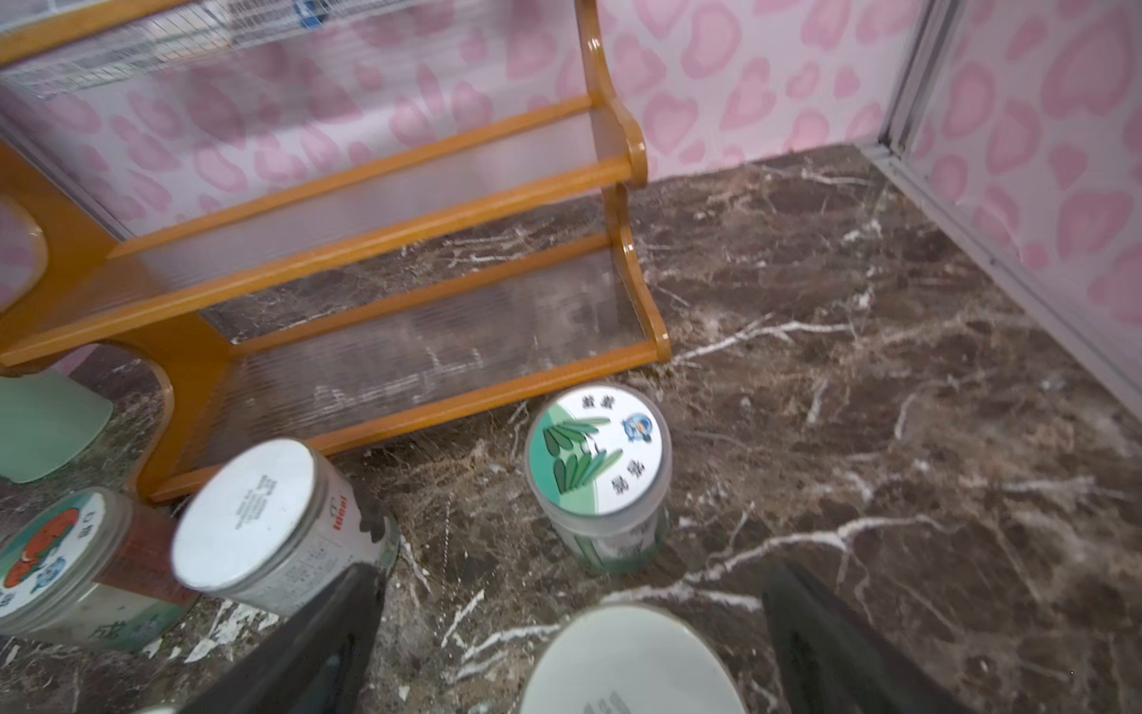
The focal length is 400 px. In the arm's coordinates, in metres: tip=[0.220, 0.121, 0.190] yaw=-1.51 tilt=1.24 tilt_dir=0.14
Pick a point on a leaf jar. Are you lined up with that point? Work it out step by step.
Leaf jar: at (596, 457)
Spot straight below the gripper: (641, 695)
Error right in the image: about -0.007 m
Error up in the image: about 0.091 m
Image right, in the arm's axes = (cos(yaw), sin(yaw)) = (cos(-1.51), sin(-1.51)) = (0.061, -0.998)
Image up, in the arm's axes = (-sin(yaw), cos(yaw)) = (0.998, 0.061)
Move = error right * image right + error up * image up = -0.007 * (0.061, -0.998) + 0.091 * (0.998, 0.061) = (0.090, 0.013) m
Target = tip + move = (0.220, 0.121) + (0.090, 0.013) = (0.310, 0.134) m
Distance to move = sqrt(0.090^2 + 0.013^2) = 0.091 m
Lined up (within 0.02 m)? 0.091 >= 0.02, so no
